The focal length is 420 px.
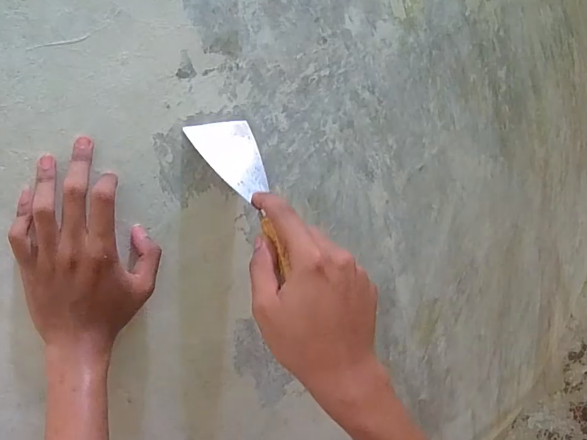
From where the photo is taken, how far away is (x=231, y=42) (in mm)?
354

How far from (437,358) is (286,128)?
552 mm

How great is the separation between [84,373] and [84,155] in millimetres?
161

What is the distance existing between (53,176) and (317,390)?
238mm

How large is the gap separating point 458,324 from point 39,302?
2.372 feet

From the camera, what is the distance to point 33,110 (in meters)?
0.261

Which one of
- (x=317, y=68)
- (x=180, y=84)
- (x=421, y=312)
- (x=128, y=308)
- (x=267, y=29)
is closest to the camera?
(x=128, y=308)

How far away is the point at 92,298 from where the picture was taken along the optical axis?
0.272m

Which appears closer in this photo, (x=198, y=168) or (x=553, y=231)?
(x=198, y=168)

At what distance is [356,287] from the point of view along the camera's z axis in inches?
10.68

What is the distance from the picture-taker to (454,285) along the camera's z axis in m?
0.714

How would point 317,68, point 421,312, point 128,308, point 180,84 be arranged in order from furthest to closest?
point 421,312
point 317,68
point 180,84
point 128,308

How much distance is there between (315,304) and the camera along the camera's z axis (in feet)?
0.812

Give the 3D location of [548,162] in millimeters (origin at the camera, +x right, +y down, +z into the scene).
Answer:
(686, -171, 965)

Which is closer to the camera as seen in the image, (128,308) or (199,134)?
(128,308)

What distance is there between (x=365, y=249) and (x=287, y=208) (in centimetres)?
26.1

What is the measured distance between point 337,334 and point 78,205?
19.4 cm

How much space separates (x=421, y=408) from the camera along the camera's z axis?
2.433ft

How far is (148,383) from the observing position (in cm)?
36.1

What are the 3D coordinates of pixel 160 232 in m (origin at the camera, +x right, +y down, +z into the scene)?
(-0.113, 0.009, 0.344)

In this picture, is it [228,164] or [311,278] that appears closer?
[311,278]

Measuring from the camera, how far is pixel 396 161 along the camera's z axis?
20.88 inches

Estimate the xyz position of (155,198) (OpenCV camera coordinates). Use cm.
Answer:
(-11.4, -1.9, 33.5)
